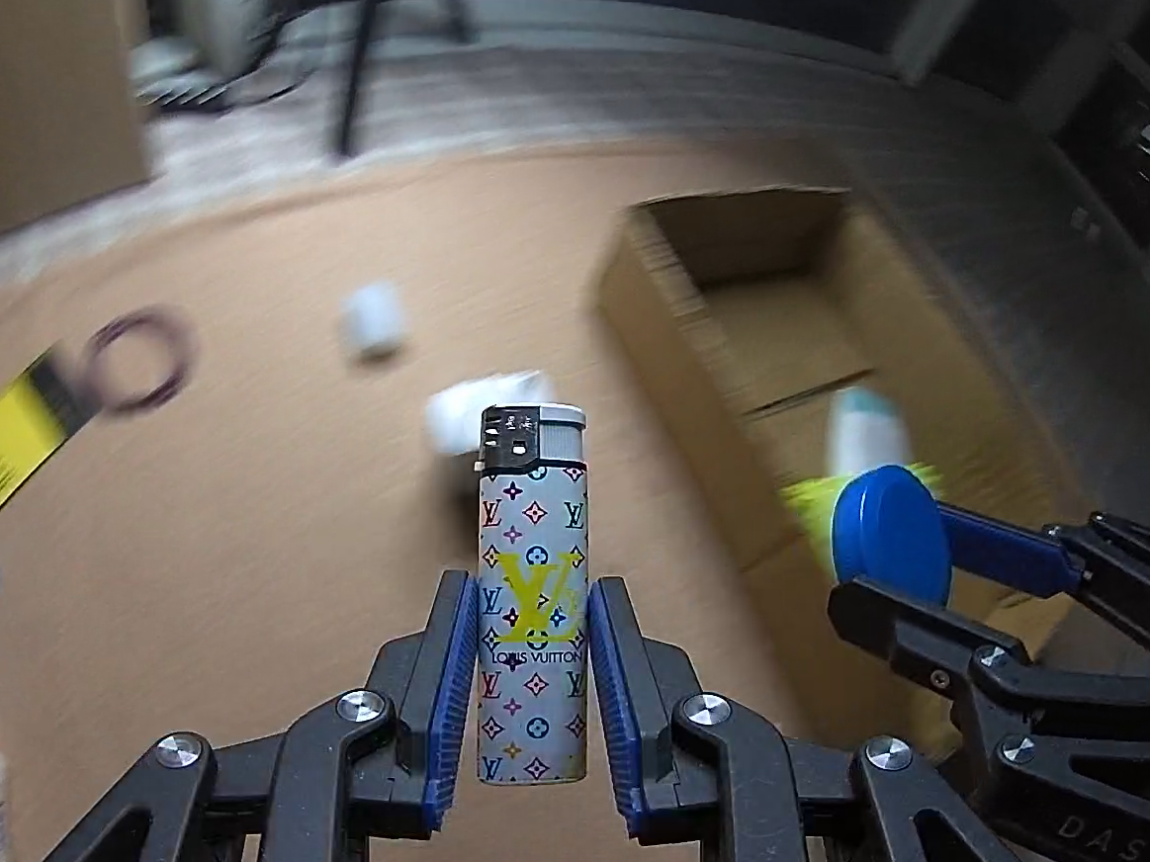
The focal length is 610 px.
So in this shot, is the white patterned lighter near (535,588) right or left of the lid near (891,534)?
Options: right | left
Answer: left
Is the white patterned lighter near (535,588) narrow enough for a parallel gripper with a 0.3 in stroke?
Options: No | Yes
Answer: No
